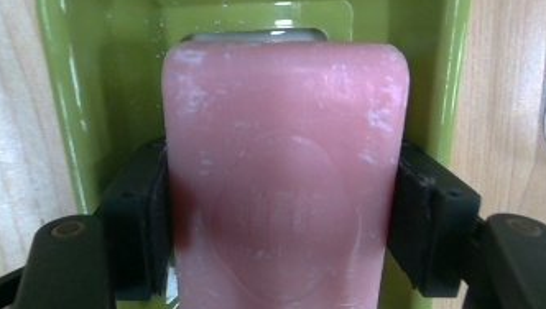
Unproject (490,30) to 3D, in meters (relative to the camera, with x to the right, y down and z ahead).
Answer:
(0.072, -0.041, 0.122)

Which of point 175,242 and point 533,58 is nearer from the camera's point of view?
point 175,242

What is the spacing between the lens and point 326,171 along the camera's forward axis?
6.8 cm

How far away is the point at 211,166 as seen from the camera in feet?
0.222

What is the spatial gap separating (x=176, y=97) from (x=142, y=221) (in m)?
0.023

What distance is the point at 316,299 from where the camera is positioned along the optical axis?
77mm

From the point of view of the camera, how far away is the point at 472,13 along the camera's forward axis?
0.119m

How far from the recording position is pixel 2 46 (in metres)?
0.097

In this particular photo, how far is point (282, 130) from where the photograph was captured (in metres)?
0.066

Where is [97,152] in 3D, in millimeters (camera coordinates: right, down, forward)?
(-41, -1, 82)

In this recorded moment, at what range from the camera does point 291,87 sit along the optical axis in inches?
2.51

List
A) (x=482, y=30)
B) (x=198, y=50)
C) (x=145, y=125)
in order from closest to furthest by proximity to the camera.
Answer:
(x=198, y=50) < (x=145, y=125) < (x=482, y=30)

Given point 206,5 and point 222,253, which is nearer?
point 222,253

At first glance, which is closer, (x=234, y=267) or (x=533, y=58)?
(x=234, y=267)

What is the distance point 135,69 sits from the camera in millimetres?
98

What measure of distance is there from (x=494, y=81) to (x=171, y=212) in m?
0.118

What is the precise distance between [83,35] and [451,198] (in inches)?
3.15

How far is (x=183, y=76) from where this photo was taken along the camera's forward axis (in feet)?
0.209

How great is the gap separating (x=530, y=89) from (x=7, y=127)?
0.175 m

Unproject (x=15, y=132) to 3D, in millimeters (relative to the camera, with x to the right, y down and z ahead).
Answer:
(-79, -7, 104)

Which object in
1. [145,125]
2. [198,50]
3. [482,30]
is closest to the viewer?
[198,50]

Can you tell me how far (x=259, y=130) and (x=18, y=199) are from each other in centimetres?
9.2

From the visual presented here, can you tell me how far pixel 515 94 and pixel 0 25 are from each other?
167 millimetres
